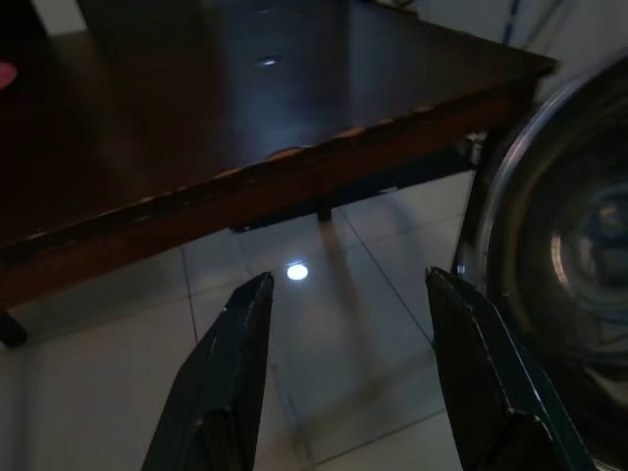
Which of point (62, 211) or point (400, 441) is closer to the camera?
point (62, 211)

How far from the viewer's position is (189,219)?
36.7 centimetres

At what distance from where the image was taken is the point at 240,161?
37.2 cm

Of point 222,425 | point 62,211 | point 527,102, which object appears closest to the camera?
point 222,425

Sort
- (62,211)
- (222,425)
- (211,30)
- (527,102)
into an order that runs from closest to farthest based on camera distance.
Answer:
(222,425), (62,211), (527,102), (211,30)

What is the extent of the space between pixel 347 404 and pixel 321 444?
0.323 ft

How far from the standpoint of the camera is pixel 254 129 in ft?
1.384

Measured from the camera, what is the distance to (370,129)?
41.2 centimetres

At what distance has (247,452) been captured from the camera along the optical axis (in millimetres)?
71

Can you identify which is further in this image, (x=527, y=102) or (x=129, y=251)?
(x=527, y=102)

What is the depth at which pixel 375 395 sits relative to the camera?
0.886 m

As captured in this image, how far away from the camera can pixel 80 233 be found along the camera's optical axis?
12.70 inches

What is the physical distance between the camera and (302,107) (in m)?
0.459

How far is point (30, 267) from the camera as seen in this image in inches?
12.68

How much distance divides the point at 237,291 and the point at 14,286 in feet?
1.056

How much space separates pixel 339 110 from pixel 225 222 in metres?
0.180

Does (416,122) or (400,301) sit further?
(400,301)

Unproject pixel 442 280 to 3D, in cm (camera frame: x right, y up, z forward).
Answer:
(3.8, -1.4, 12.2)

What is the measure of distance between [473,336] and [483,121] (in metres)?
0.458

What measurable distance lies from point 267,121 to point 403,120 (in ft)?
0.482

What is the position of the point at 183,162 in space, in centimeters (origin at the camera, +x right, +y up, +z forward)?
(-12.8, 6.8, 37.7)

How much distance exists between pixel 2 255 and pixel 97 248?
0.064 m

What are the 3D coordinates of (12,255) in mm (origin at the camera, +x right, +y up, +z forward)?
(-237, -16, 308)
